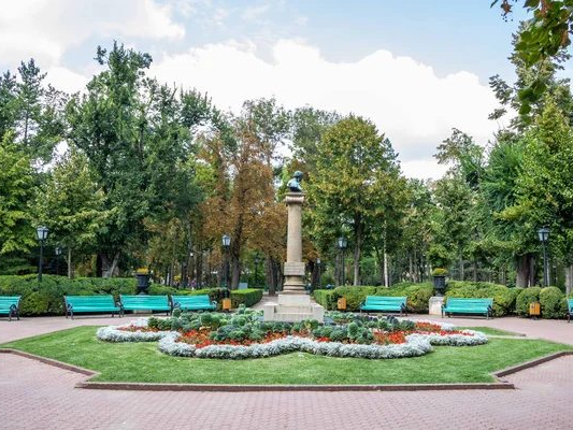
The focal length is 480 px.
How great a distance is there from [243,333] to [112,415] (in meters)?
5.05

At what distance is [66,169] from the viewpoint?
89.9ft

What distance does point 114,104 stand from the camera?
3143 centimetres

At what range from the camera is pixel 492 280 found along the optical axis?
57466 millimetres

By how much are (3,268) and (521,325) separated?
3141 cm

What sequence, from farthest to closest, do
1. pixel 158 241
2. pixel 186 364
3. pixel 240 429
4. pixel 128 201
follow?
pixel 158 241 > pixel 128 201 > pixel 186 364 > pixel 240 429

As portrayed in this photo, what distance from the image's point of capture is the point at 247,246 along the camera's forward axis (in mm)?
36993

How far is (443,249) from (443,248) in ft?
0.24

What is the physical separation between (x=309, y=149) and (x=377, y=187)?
17.2 metres

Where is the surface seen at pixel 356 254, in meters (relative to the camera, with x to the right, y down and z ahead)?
(4.51, 2.53, 31.05)

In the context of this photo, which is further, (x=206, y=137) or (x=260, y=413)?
(x=206, y=137)

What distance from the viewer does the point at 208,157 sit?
3353 centimetres

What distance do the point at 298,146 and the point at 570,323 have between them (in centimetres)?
3054

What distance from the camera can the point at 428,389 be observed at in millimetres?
7934

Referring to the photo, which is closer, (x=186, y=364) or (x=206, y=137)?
(x=186, y=364)

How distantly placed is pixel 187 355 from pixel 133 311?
1347 centimetres

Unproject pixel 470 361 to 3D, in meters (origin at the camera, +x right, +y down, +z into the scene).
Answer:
(3.84, 3.06, 10.01)

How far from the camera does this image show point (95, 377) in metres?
8.27

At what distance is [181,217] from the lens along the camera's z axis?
35.7m

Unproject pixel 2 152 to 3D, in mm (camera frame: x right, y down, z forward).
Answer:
(-16716, -3707, 28755)

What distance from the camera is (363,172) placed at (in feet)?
101

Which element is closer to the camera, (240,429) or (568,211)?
(240,429)

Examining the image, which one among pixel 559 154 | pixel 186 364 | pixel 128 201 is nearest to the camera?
pixel 186 364
